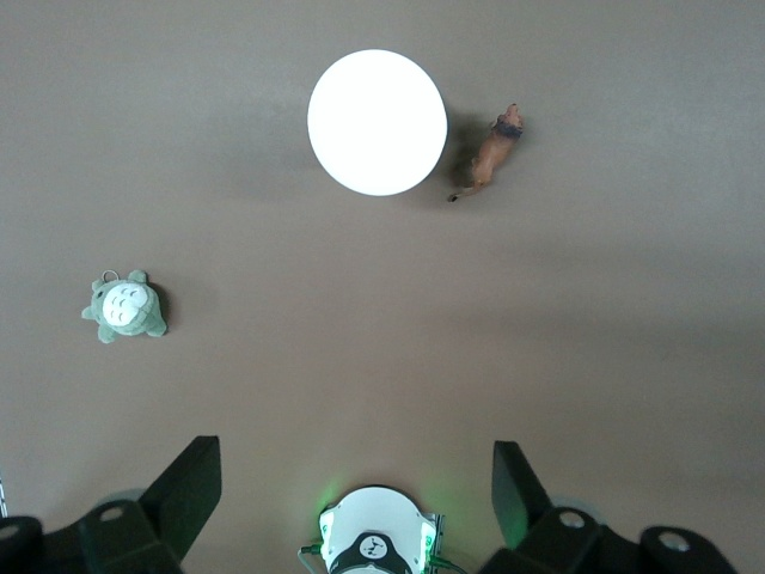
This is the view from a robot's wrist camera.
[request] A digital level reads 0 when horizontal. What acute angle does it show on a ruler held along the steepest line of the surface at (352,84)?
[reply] 15°
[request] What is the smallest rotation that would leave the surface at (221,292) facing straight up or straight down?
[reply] 0°
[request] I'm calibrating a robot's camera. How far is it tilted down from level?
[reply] 74°
